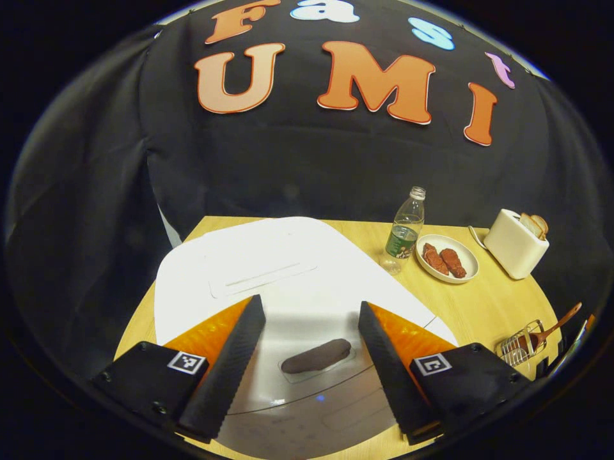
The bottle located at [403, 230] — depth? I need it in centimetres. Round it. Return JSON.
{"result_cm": 37}
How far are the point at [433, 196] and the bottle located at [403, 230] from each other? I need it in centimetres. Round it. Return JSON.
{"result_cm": 40}
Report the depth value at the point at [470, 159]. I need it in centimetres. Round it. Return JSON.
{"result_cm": 52}
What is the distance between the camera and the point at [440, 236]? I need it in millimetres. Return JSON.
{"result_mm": 519}
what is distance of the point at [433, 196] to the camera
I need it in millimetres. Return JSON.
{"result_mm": 628}
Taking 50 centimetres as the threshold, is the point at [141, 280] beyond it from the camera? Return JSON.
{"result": true}
